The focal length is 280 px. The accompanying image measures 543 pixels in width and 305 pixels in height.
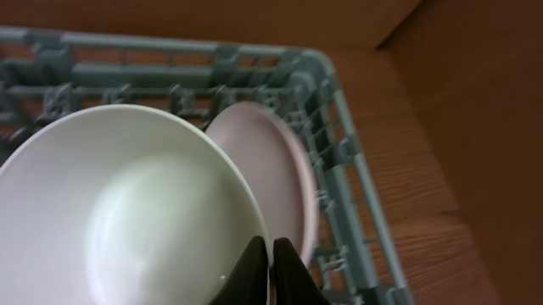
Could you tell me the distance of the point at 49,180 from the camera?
0.381 ft

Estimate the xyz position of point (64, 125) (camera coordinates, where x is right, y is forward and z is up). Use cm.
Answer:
(-8.1, 10.8, 1.0)

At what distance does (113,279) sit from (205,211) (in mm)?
55

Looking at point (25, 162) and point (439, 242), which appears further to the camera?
point (439, 242)

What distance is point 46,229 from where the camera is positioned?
11.9 centimetres

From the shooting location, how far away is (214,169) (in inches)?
4.71

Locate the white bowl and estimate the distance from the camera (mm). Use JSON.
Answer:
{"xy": [127, 221], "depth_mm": 134}

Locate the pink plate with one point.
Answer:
(284,169)

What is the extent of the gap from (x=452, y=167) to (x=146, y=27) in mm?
570

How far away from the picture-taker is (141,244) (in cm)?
13.4

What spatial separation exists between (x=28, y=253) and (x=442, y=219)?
55.1cm

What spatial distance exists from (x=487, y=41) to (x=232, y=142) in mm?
451

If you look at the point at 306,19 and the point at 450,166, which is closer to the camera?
the point at 306,19

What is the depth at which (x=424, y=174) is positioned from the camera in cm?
50.7

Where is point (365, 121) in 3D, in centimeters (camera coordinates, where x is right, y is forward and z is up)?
(17.8, 50.9, 5.5)

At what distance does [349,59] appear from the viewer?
0.56m

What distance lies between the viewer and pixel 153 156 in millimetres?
127

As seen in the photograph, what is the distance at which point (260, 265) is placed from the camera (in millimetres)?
72
